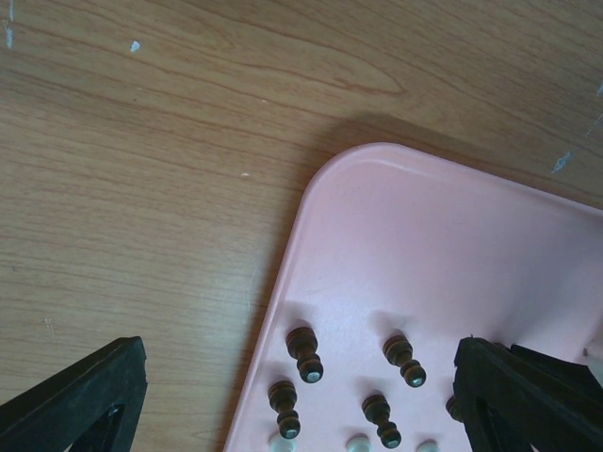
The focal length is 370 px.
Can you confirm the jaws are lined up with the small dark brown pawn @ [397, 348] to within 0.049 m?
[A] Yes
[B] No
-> B
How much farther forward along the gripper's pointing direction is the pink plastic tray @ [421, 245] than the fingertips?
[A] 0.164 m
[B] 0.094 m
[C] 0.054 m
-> B
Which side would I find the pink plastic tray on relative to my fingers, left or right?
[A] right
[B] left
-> A
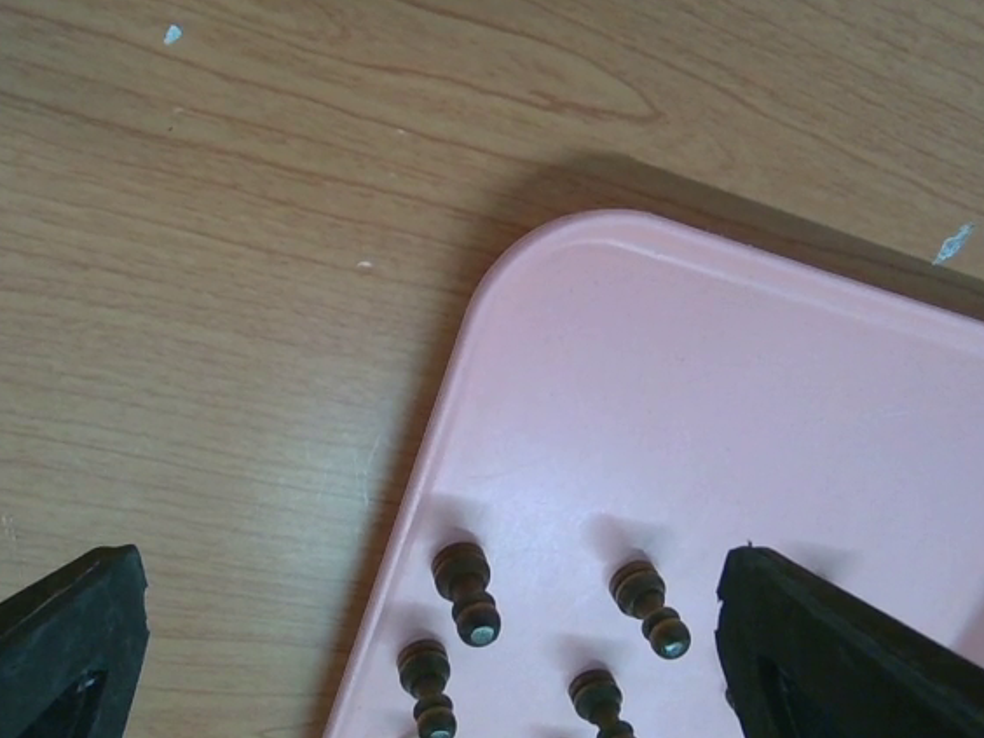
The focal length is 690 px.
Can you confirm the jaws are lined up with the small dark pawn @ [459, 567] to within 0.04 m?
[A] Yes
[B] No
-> B
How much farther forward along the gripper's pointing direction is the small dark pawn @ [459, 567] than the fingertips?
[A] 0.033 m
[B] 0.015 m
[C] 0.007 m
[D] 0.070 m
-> D
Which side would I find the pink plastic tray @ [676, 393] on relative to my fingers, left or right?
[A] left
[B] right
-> B
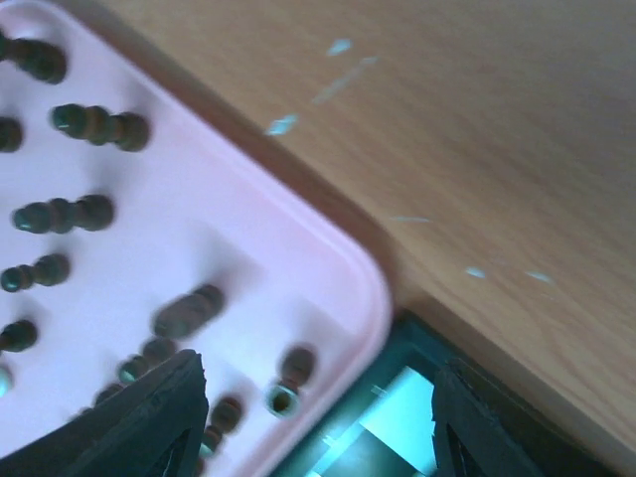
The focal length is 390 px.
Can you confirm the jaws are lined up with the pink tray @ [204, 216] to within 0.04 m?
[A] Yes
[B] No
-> B
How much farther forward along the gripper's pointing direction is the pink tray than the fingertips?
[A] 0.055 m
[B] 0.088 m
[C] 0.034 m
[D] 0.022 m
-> B
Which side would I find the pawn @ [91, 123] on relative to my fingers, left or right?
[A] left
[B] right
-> A
